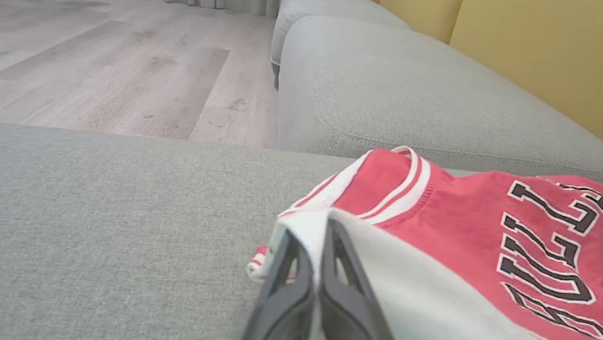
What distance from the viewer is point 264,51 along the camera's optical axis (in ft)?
7.90

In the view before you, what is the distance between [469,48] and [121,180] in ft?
4.56

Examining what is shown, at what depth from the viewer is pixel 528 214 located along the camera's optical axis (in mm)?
272

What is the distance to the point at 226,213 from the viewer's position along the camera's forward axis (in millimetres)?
274

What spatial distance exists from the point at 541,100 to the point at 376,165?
0.78 m

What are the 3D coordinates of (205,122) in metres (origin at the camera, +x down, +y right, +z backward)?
(-0.153, -0.312, -1.368)

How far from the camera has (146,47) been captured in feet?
6.74

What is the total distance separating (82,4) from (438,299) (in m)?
3.20

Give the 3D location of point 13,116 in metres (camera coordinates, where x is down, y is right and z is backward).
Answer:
(-0.151, -0.818, -1.187)

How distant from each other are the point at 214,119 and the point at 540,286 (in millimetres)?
1272

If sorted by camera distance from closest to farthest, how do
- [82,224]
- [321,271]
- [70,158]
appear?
[321,271] < [82,224] < [70,158]

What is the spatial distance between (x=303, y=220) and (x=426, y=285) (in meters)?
0.05

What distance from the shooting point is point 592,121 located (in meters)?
0.81

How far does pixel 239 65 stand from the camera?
2.06 meters

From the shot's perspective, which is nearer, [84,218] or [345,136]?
[84,218]

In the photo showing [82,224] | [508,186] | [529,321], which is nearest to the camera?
[529,321]

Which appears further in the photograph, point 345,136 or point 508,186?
point 345,136

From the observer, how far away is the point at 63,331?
17.6 centimetres

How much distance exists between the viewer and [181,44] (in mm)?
2231

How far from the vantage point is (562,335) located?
0.616 feet

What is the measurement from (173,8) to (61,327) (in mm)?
3335

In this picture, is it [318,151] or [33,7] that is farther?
[33,7]

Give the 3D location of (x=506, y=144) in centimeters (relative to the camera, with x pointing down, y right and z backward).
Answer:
(-3.8, 30.8, -61.2)
